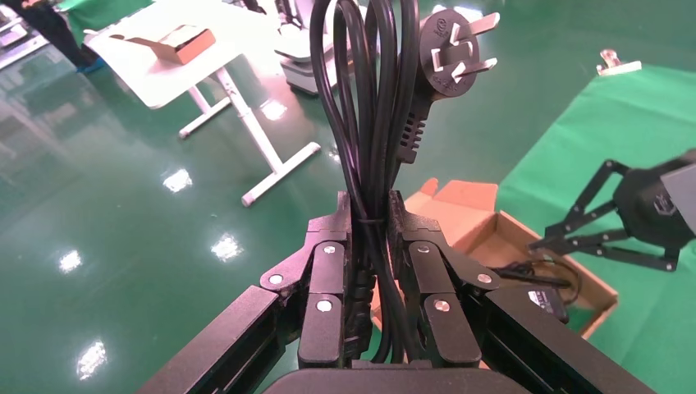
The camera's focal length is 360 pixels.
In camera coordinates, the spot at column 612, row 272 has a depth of 47.3 centimetres.
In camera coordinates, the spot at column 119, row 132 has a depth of 244.4 centimetres.
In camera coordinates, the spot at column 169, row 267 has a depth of 162.0 centimetres.
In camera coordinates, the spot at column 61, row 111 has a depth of 285.9 centimetres.
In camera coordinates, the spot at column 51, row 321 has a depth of 159.0 centimetres.
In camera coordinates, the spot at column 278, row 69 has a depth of 239.5 centimetres.
